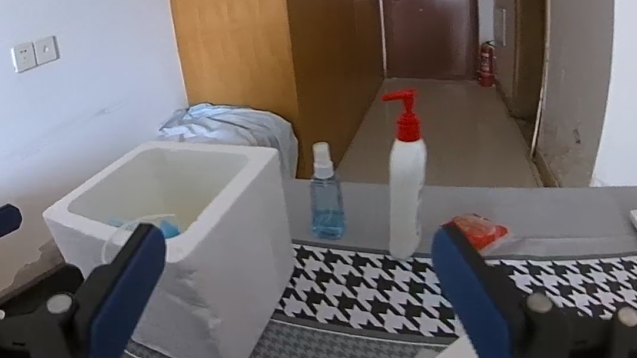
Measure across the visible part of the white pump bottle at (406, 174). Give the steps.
Real size ≈ 4.0 cm
Opposite edges: (388, 175), (425, 173)
Apparent size = √((425 - 388)² + (175 - 173)²) = 37 px
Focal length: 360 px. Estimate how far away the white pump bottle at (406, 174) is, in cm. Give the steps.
Depth = focal length × real size / apparent size = 360 × 4.0 / 37 = 38.9 cm
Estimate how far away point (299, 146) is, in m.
1.62
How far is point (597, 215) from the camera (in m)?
0.38
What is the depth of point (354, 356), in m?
0.29
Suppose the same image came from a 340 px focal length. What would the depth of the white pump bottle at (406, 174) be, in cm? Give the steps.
Depth = focal length × real size / apparent size = 340 × 4.0 / 37 = 36.8 cm
